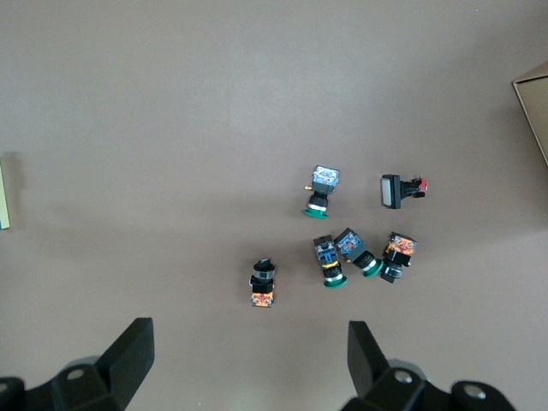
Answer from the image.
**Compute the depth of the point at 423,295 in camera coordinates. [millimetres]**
551 mm.

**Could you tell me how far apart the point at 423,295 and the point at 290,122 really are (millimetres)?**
Estimated: 360 mm.

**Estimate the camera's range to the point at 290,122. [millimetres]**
Its depth is about 505 mm.

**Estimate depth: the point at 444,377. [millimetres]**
Looks like 578 mm.

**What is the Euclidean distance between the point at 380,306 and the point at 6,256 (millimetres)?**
Roughly 650 mm.

